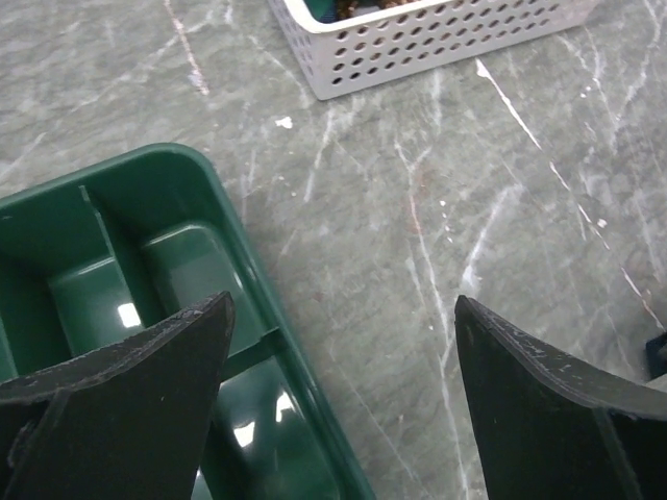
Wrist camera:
In this photo, of the spot at <582, 461> and the spot at <13, 140>, the one closer to the camera is the spot at <582, 461>.
For the spot at <317, 123> versus the spot at <444, 472>, the deeper object is the spot at <317, 123>.
From the spot at <485, 224> to the spot at <582, 461> it is 0.29 meters.
The spot at <149, 289> appears at a camera distance of 0.29 meters.
